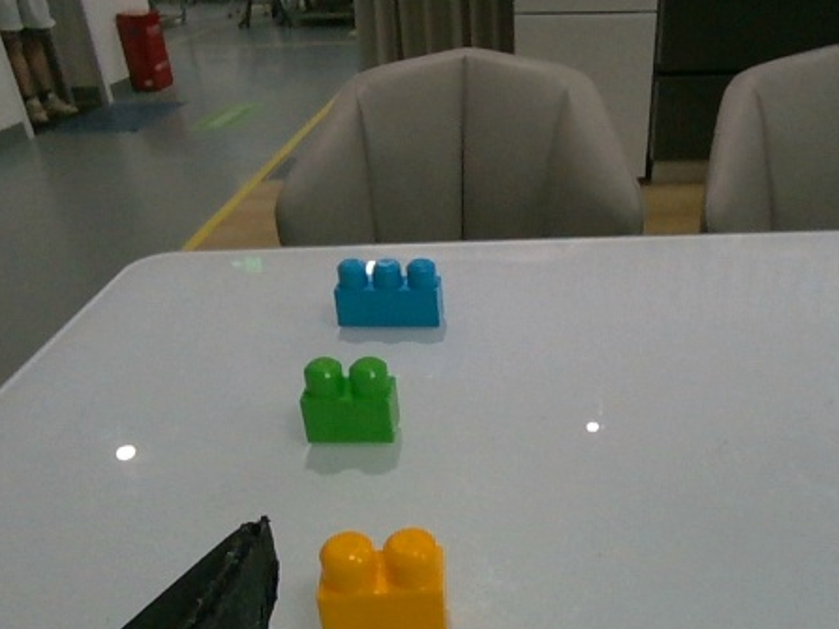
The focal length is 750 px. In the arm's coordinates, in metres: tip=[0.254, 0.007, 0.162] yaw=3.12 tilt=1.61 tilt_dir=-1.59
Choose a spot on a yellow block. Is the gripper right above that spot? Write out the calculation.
Yellow block: pixel (381, 588)
Spot straight below the gripper: below the picture
Gap right in the picture ≈ -0.058 m
Gap up in the picture ≈ 0.196 m
Picture right, in the arm's axes = (cos(yaw), sin(yaw)) = (cos(3.12), sin(3.12)) = (-1.000, 0.022)
Picture up, in the arm's axes = (-sin(yaw), cos(yaw)) = (-0.022, -1.000)
Move = gap right × picture right + gap up × picture up = -0.058 × (-1.000, 0.022) + 0.196 × (-0.022, -1.000) = (0.054, -0.197) m
Target = tip + move = (0.254, 0.007) + (0.054, -0.197) = (0.308, -0.190) m
Length of the move = √(0.054² + (-0.197)²) = 0.204 m
Lined up (within 0.02 m)? 0.204 ≥ 0.02, so no
